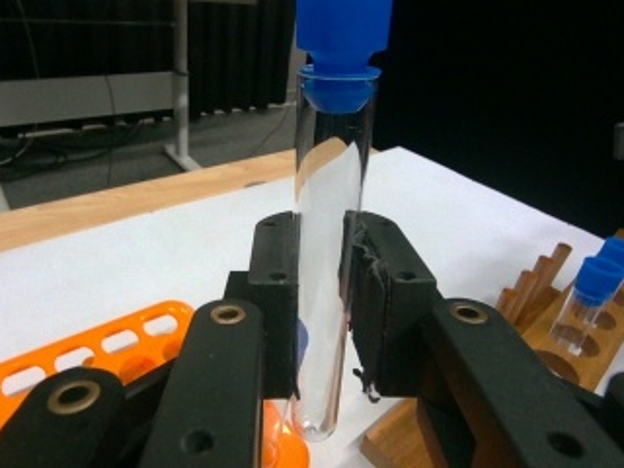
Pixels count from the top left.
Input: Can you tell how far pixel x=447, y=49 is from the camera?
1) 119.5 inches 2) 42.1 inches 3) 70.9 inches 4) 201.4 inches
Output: 2
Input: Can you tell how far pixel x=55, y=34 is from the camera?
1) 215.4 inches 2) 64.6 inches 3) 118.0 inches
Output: 2
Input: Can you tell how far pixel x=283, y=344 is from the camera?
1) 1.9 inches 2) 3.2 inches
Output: 2
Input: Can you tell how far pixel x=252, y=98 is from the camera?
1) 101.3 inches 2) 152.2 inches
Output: 1
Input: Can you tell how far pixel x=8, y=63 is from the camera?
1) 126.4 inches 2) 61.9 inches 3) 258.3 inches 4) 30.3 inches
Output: 2
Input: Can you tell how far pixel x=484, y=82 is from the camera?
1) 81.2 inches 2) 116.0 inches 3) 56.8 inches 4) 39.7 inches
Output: 4
